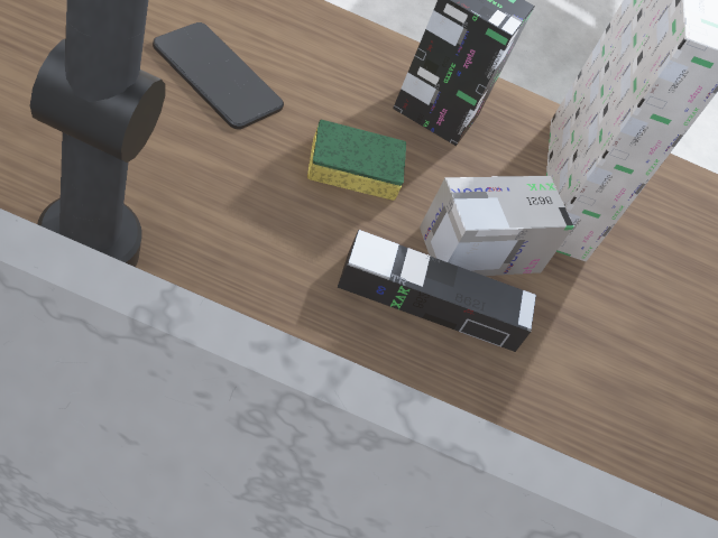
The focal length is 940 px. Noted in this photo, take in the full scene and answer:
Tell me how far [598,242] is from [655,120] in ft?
0.554

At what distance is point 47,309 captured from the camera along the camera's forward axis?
1.116 feet

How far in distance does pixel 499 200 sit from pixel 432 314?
128 mm

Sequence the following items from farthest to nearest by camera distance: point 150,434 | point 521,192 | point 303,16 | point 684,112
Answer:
point 303,16 → point 521,192 → point 684,112 → point 150,434

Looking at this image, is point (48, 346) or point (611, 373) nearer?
point (48, 346)

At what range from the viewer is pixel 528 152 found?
1.069 m

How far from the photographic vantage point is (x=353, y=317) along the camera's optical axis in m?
0.868

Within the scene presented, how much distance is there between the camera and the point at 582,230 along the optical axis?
95.6 centimetres

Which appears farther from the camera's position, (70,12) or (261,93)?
(261,93)

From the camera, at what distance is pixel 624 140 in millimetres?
858

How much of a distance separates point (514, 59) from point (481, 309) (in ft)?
5.464

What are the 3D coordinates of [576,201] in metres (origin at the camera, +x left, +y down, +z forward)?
(-0.214, -0.067, 0.926)

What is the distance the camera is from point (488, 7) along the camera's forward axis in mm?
935

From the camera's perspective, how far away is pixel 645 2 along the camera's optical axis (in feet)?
2.950

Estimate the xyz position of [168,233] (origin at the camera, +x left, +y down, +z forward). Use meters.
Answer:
(0.176, -0.033, 0.868)

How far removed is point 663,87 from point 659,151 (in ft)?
0.241

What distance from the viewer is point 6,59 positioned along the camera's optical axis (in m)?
0.939

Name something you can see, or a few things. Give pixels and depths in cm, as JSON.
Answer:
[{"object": "sponge", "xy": [357, 160], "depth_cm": 94.6}, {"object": "phone", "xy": [218, 75], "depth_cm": 99.5}, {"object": "box", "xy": [438, 291], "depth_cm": 86.3}]
